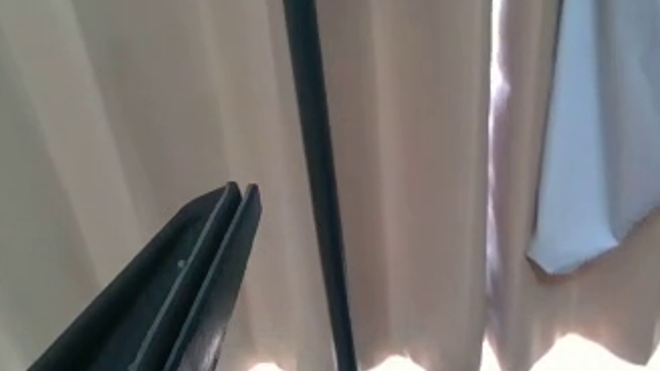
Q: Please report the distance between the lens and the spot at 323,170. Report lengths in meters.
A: 0.517 meters
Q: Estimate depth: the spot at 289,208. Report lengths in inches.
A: 30.1 inches
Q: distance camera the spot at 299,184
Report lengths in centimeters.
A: 75.2 centimeters
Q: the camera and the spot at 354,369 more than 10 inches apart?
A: yes
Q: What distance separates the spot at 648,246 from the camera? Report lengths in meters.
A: 0.740 meters
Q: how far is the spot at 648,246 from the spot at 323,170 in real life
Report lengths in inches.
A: 17.8 inches
